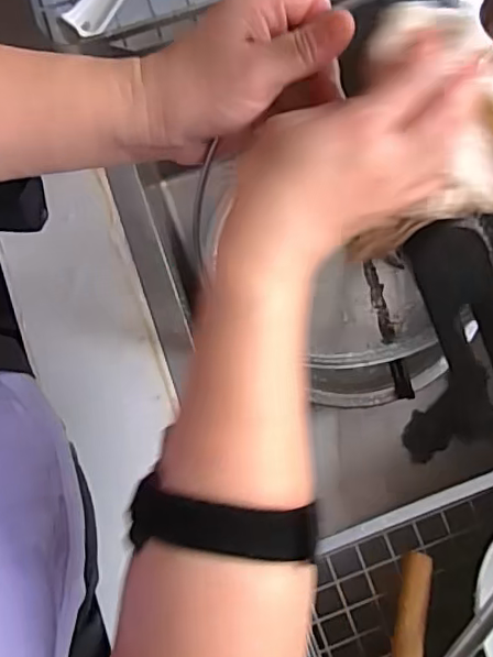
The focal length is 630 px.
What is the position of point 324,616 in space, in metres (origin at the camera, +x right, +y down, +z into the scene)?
(0.069, 0.250, 0.551)

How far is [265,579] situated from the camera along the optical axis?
0.25m

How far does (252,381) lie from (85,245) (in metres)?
0.28

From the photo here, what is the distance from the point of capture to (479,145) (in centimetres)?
33.7

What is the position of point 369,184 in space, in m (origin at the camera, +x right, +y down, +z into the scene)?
(0.057, -0.067, 0.288)

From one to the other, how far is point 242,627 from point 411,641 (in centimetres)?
32.1

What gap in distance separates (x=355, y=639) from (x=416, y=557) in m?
0.09

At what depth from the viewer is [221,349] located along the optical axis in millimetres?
270

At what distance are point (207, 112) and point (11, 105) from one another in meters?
0.09

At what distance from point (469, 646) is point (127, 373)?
319 millimetres

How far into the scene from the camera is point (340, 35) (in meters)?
0.29

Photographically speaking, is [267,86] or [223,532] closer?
[223,532]

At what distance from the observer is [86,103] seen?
303 mm

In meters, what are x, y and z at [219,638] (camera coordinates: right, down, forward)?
(-0.009, 0.114, 0.234)

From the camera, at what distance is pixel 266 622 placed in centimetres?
24.8

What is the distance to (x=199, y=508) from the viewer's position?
0.26 metres

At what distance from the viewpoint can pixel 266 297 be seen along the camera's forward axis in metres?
0.27

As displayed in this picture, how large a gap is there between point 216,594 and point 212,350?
0.10m

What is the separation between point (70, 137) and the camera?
314mm
